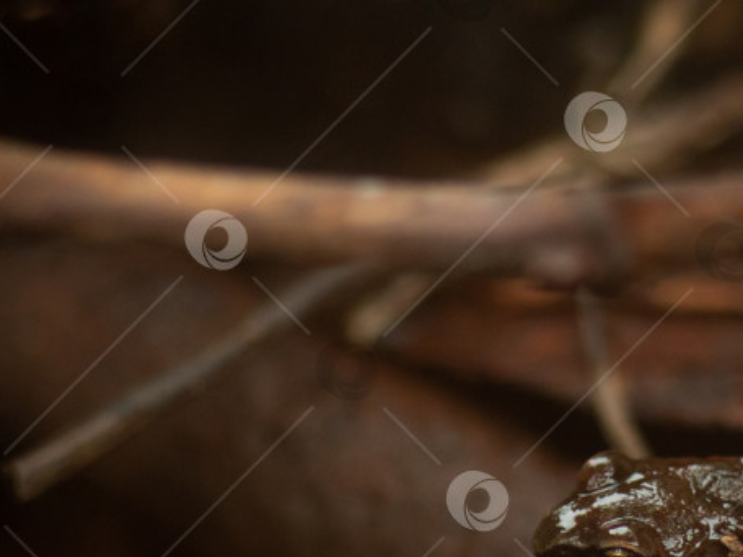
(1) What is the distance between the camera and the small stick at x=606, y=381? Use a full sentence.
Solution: Along the camera's viewing axis, the small stick at x=606, y=381 is 18.7 centimeters out.
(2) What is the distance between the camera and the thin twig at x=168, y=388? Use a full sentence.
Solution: Along the camera's viewing axis, the thin twig at x=168, y=388 is 20.4 centimeters out.
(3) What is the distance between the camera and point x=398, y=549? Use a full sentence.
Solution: Along the camera's viewing axis, point x=398, y=549 is 18.8 centimeters out.
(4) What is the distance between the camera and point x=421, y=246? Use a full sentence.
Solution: Along the camera's viewing axis, point x=421, y=246 is 19.8 centimeters out.
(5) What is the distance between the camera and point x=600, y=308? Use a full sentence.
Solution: Along the camera's viewing axis, point x=600, y=308 is 19.8 centimeters out.
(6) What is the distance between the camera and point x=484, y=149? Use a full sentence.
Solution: Along the camera's viewing axis, point x=484, y=149 is 25.0 centimeters out.
